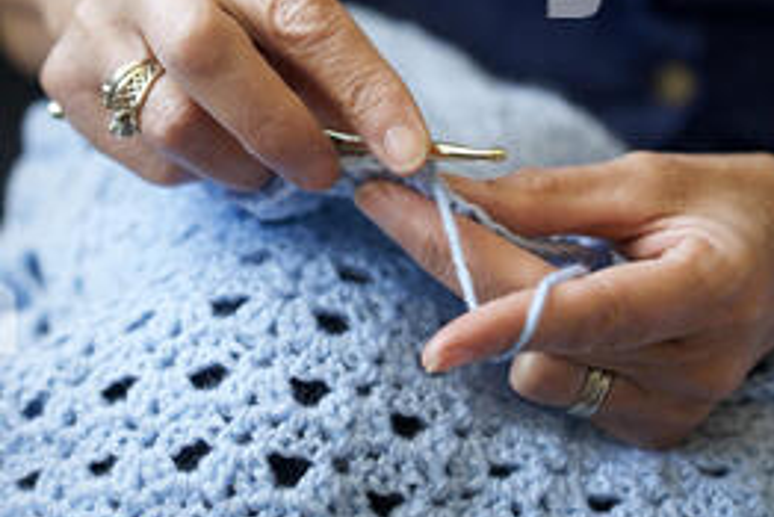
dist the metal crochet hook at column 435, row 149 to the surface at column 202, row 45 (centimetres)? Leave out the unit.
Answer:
6.8
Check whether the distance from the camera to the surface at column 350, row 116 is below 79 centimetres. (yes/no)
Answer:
Yes
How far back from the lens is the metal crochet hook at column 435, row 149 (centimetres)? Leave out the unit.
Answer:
61.4
